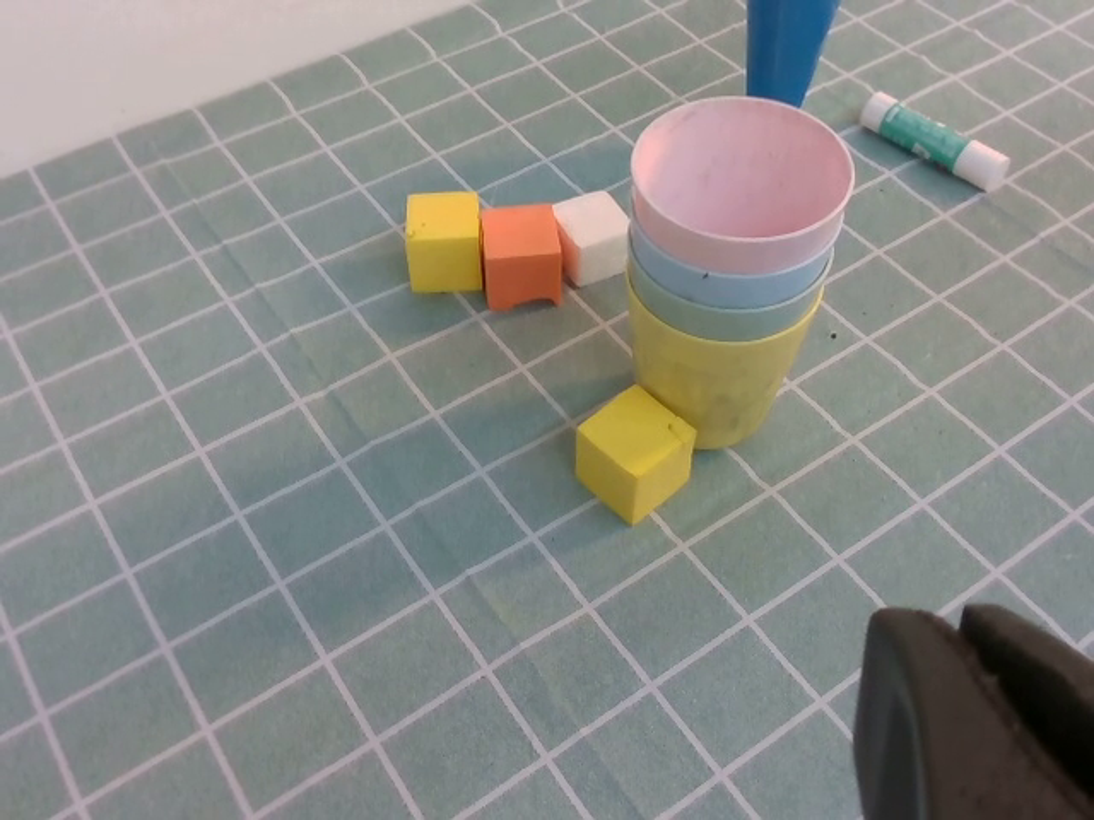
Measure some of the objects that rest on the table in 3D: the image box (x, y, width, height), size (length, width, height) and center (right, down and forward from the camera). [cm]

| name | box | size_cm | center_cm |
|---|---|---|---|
| yellow cup | [627, 282, 197, 167] | [7.2, 2.5, 8.4] | [6.8, -0.5, 43.5] |
| yellow cube | [576, 386, 120, 138] | [3.8, 3.8, 3.9] | [3.7, 2.4, 44.1] |
| orange cube | [482, 205, 80, 106] | [3.8, 3.8, 3.8] | [-1.3, -7.3, 52.3] |
| yellow cube | [405, 193, 79, 99] | [3.5, 3.5, 3.8] | [-5.2, -8.2, 53.2] |

